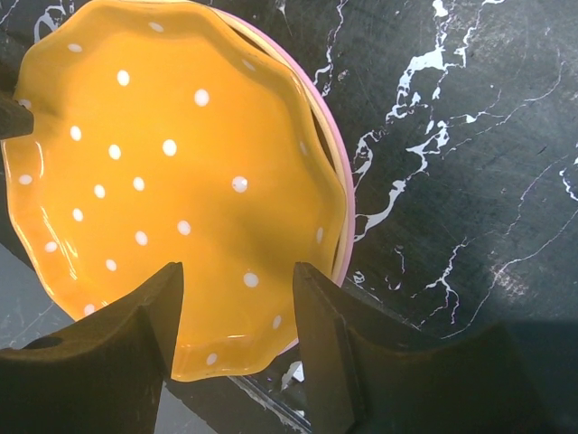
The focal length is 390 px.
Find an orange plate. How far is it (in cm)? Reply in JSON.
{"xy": [169, 169], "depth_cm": 20.3}
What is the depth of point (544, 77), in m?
0.156
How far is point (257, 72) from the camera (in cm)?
16.4
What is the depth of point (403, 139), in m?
0.183
